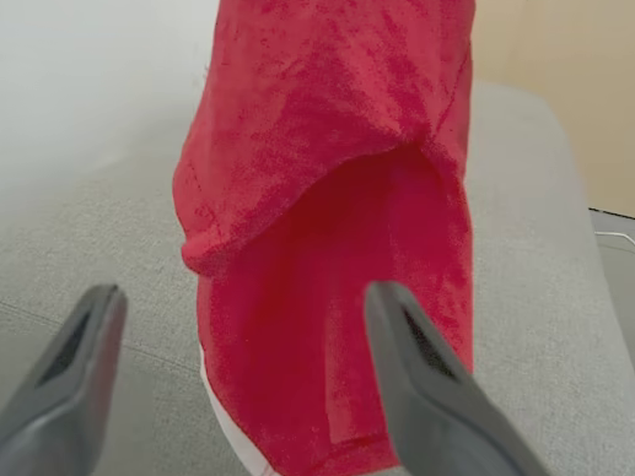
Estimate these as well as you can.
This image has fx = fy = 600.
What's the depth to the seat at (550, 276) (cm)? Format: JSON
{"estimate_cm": 52.5}
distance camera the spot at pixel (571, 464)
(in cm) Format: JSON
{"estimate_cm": 38.0}
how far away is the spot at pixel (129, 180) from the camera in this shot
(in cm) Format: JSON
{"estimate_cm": 55.6}
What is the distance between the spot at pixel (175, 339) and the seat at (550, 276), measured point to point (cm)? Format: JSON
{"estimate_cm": 31.3}
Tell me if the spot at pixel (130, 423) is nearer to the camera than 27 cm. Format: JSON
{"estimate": false}
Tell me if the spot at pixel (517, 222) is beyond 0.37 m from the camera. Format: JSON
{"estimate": true}
